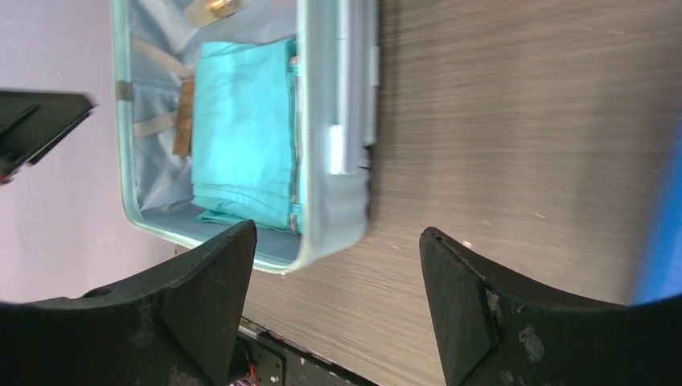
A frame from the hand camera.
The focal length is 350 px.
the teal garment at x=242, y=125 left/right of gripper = Left.
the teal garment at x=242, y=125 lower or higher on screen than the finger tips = Higher.
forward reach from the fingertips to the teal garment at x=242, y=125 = 28 centimeters.
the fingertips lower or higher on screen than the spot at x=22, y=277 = Higher.
